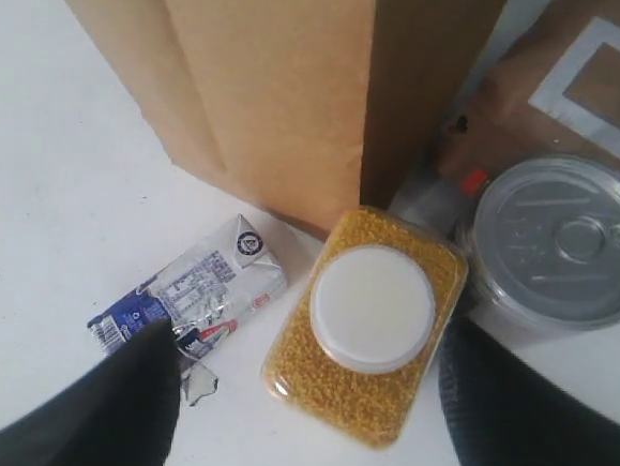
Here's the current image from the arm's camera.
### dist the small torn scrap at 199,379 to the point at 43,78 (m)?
0.260 m

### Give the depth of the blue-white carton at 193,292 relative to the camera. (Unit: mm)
287 mm

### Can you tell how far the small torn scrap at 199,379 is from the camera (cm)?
32.1 cm

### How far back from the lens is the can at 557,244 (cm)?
21.8 cm

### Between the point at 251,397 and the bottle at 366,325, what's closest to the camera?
the bottle at 366,325

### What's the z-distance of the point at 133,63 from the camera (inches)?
8.7 in

